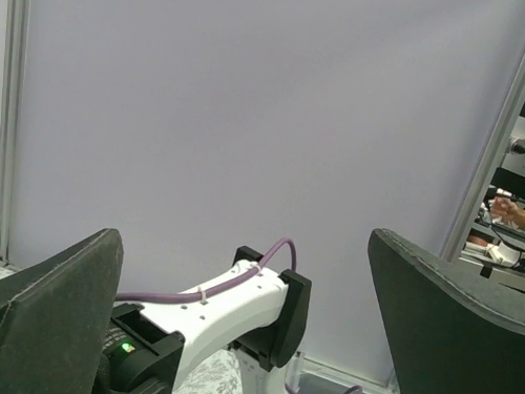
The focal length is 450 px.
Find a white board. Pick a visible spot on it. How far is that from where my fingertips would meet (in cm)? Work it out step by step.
Where the fingertips would meet: pixel (247, 232), depth ≈ 14.9 cm
White board: pixel (272, 59), depth ≈ 89.7 cm
Ahead = object depth − fingertip depth = 89.7 − 14.9 = 74.8 cm
Right of the fingertips ≈ 3.8 cm
Down from the fingertips ≈ -24.8 cm
Distance = √(ahead² + right² + down²) = √(74.8² + 3.8² + (-24.8)²) = 78.9 cm
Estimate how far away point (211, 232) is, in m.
1.03
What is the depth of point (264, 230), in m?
1.00
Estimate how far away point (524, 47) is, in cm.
79.3
